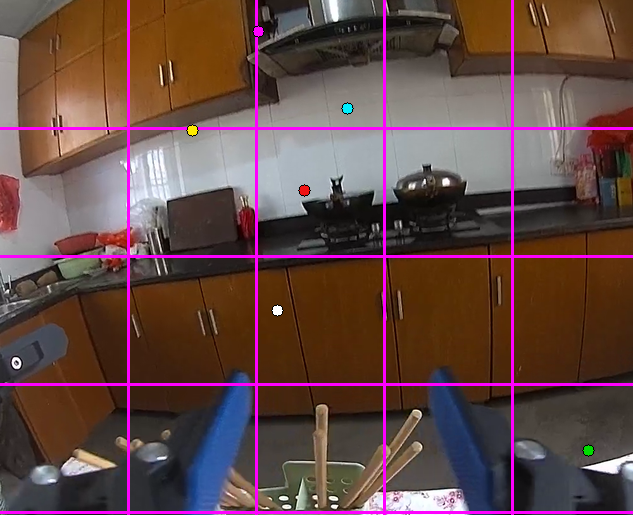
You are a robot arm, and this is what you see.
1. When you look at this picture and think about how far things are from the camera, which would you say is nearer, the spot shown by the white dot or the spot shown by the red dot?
The spot shown by the white dot.
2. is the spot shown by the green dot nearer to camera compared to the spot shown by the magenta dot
Yes.
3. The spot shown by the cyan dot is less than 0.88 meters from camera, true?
No.
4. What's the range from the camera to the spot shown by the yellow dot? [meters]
2.03 meters.
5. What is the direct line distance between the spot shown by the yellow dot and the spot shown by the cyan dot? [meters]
0.86 meters.
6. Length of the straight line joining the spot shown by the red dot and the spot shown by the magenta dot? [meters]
0.85 meters.
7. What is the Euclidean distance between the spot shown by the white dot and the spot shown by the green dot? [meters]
1.32 meters.
